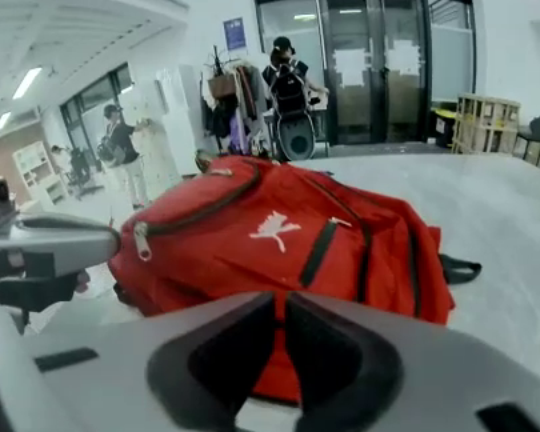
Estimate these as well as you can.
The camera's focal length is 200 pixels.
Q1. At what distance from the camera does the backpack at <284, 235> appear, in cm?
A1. It's about 24.1 cm away.

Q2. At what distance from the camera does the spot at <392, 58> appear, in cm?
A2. It's about 216.4 cm away.

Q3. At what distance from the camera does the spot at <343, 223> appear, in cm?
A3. It's about 29.7 cm away.

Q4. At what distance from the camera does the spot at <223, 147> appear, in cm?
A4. It's about 286.6 cm away.

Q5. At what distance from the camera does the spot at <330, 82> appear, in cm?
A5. It's about 259.6 cm away.

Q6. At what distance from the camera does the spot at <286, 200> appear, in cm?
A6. It's about 30.7 cm away.

